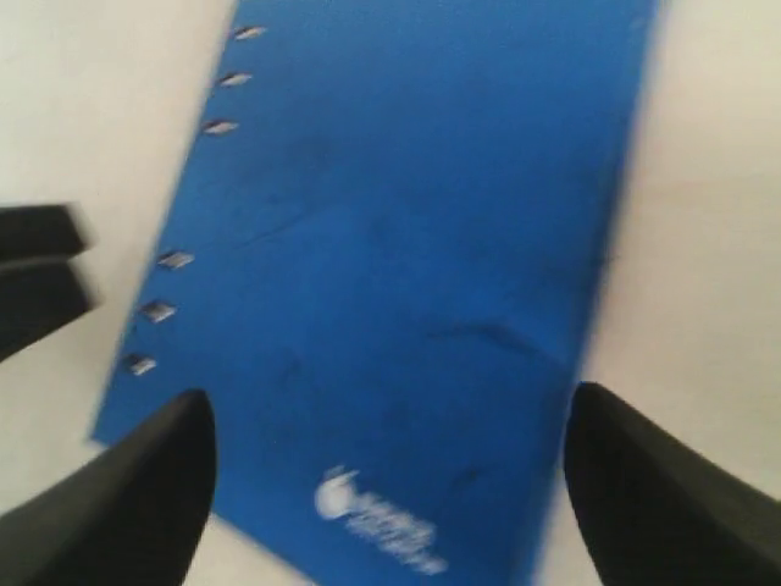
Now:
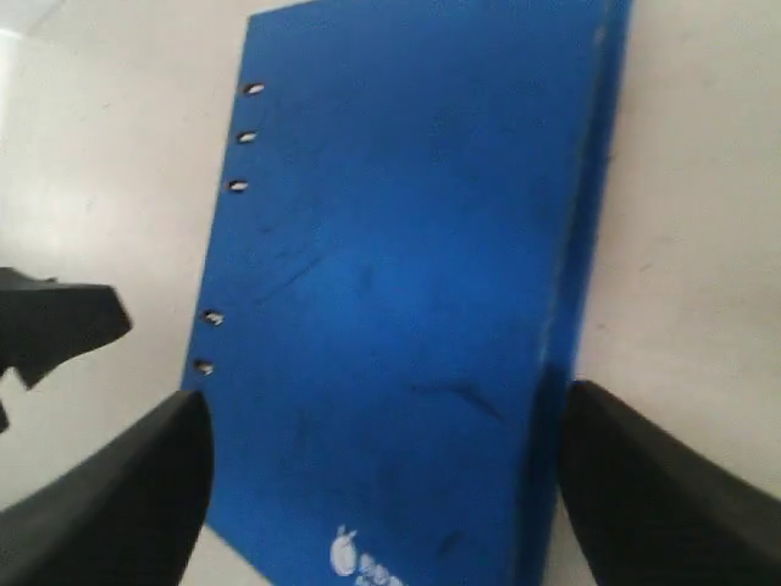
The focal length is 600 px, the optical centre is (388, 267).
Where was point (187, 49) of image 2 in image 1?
[167, 27]
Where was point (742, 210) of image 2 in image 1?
out of view
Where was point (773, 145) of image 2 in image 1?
out of view
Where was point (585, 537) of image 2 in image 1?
on the gripper
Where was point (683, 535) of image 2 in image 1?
on the gripper
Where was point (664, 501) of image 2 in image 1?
on the gripper
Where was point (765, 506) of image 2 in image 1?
on the gripper
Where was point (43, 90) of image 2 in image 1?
out of view
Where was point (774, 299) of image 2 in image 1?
out of view
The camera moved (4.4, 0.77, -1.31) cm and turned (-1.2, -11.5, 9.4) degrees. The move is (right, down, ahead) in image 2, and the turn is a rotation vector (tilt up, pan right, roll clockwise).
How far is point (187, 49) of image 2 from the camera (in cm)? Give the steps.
Match in image 1: (167, 27)
Lens distortion: small
Corrected for the turn = (167, 27) rotated by (1.2, 11.5, -9.4) degrees = (260, 54)
Parallax in x = 260 - 187 = 73 px
Pixels from centre = 260 - 388 = -128 px
Depth = (focal length * move right - pixels from centre * move ahead) / parallax = (600 * 4.4 - (-128) * (-1.31)) / 73 = (2640 - 167.68) / 73 = 2472.32 / 73 = 33.9 cm
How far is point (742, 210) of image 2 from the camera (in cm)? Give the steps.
Match in image 1: out of view, so can't triangulate
Depth: about 10.3 cm
